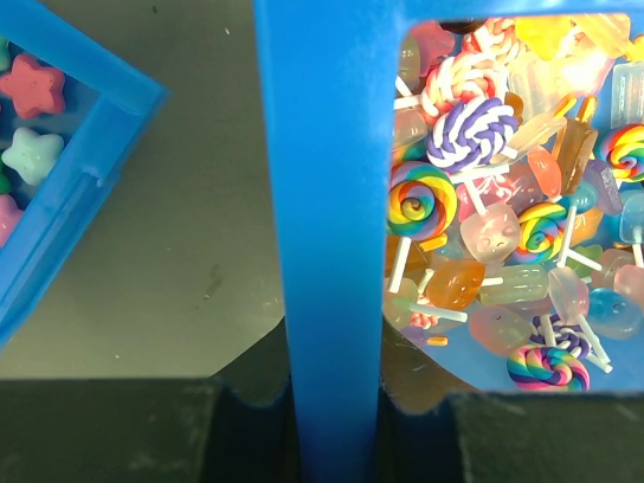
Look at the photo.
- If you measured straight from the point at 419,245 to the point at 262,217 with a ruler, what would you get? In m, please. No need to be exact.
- approx 0.08 metres
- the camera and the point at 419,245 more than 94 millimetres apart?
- yep
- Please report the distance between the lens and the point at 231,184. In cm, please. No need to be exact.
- It's roughly 22 centimetres from the lens.
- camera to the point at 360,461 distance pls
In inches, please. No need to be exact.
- It's roughly 3 inches from the lens.
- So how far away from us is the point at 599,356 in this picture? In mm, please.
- It's 214 millimetres away.
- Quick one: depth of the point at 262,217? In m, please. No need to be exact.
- It's about 0.23 metres away.
